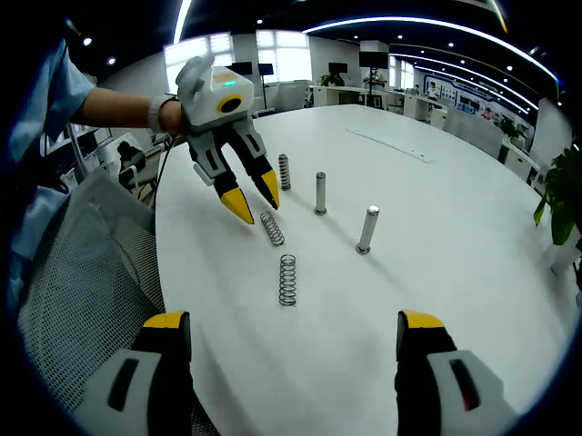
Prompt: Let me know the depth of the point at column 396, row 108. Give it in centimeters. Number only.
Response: 436.0

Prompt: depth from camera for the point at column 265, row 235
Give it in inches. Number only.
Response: 9.4

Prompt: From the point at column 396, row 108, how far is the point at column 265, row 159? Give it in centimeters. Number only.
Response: 615.1

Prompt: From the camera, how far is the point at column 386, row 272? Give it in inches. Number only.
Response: 7.3

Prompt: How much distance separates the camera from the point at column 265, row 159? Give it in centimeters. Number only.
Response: 22.9

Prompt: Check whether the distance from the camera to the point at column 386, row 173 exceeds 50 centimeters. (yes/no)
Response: no

